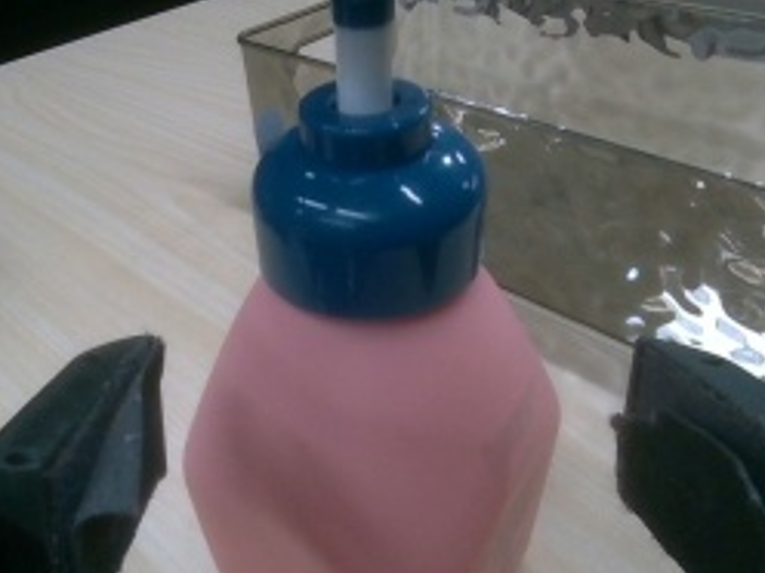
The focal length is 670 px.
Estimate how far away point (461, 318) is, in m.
0.110
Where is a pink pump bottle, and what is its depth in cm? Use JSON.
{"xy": [371, 435], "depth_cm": 10.9}
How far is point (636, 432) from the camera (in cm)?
9.6
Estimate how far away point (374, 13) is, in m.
0.087
